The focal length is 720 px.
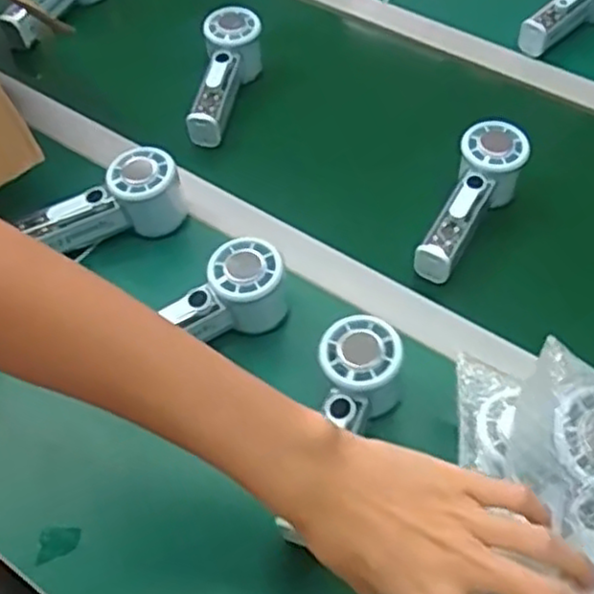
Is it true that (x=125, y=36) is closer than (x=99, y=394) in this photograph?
No

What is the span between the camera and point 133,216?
63.1 centimetres

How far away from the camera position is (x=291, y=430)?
0.37m

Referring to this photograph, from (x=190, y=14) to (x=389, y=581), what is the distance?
26.65 inches

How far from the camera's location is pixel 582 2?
29.89 inches

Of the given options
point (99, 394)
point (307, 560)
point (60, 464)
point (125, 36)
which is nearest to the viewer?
point (99, 394)

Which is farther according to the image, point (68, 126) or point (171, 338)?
point (68, 126)

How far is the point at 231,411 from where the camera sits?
359mm

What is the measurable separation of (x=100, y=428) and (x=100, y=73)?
0.47m

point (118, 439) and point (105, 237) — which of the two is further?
point (105, 237)

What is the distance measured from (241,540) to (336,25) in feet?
1.85

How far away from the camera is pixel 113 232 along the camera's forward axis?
62.8 centimetres

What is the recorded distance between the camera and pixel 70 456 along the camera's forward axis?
0.54m

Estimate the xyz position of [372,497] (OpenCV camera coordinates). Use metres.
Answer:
(0.038, 0.101, 0.368)

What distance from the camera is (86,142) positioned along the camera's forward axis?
0.75m

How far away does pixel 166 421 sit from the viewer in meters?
0.36

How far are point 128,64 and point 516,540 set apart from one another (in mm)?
685

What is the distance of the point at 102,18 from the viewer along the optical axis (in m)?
0.85

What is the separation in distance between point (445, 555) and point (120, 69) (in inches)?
26.75

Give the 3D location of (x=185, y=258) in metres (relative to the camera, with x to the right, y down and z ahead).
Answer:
(-0.097, -0.034, 0.631)

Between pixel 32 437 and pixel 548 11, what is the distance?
655 millimetres

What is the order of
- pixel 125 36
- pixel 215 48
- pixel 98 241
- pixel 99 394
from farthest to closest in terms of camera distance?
pixel 125 36 → pixel 215 48 → pixel 98 241 → pixel 99 394

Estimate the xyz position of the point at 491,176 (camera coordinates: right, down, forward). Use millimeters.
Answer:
(169, -104, 618)
